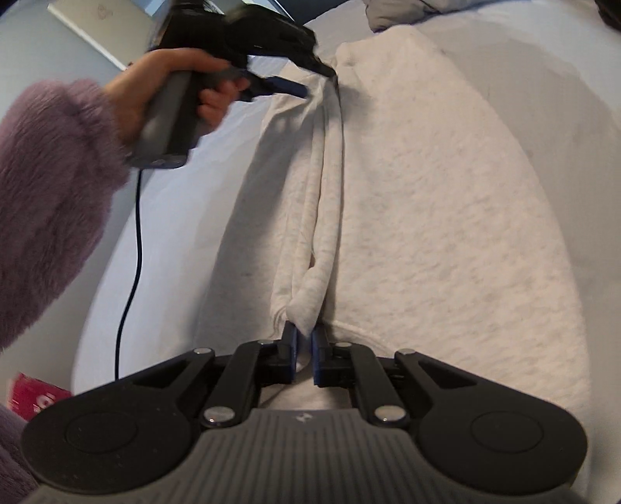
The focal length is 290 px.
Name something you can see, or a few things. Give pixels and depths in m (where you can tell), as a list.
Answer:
- sweatshirt [427, 194]: 0.184 m
- black cable [139, 248]

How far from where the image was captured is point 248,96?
0.964 ft

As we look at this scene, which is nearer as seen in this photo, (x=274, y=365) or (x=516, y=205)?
(x=274, y=365)

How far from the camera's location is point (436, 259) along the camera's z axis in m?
0.16

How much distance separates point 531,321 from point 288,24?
0.30 m

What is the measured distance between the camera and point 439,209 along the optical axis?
173mm

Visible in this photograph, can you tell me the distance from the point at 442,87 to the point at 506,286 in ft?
0.65

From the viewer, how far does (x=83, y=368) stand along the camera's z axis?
1.807 feet

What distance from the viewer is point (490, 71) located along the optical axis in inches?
8.92

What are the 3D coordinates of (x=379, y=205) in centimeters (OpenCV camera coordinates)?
(5.1, -4.0, 20.1)

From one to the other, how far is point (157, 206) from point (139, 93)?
1.932ft

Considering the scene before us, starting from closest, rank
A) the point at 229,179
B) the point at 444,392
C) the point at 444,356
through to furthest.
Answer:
the point at 444,392
the point at 444,356
the point at 229,179

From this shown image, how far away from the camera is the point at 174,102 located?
0.18m

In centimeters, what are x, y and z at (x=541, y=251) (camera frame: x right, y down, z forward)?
(12.8, -0.6, 12.2)

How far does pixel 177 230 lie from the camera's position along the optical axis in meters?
0.49

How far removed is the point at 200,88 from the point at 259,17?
0.284ft

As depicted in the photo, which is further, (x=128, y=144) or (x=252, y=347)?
(x=128, y=144)

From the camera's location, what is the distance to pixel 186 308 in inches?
13.21
